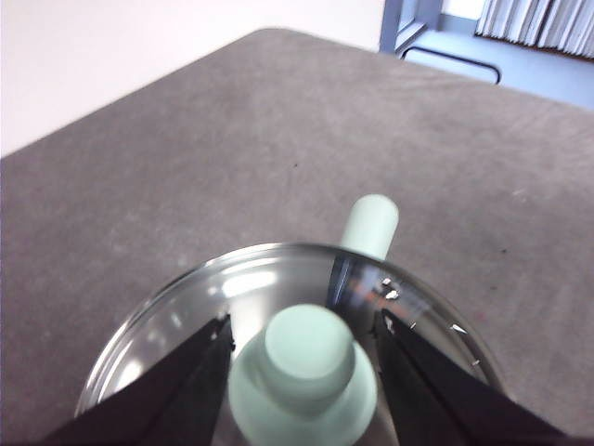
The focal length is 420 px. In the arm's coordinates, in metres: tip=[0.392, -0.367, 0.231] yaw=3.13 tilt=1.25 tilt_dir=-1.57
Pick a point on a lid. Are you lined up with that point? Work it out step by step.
Lid: at (252, 282)
Spot straight below the gripper: (308, 341)
Error right in the picture ≈ -0.027 m
Error up in the picture ≈ 0.063 m
Picture right, in the arm's axes = (cos(yaw), sin(yaw)) = (cos(3.13), sin(3.13)) = (-1.000, 0.012)
Picture up, in the arm's axes = (-sin(yaw), cos(yaw)) = (-0.012, -1.000)
Move = error right * picture right + error up * picture up = -0.027 * (-1.000, 0.012) + 0.063 * (-0.012, -1.000) = (0.026, -0.063) m
New position = tip + move = (0.392, -0.367) + (0.026, -0.063) = (0.418, -0.430) m
Length of the move = sqrt(0.026^2 + (-0.063)^2) = 0.068 m
Lined up (within 0.02 m)? 0.068 >= 0.02, so no
